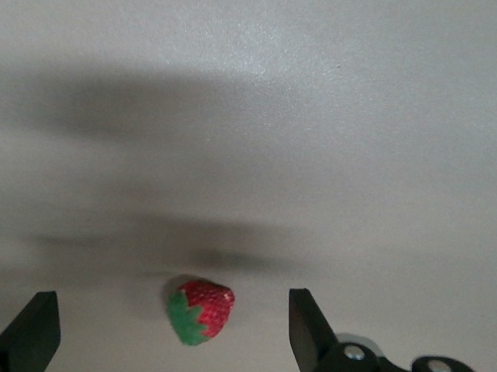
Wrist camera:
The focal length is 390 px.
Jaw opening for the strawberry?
Probably around 3.6 cm.
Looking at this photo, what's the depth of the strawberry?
Close to 20.0 cm.
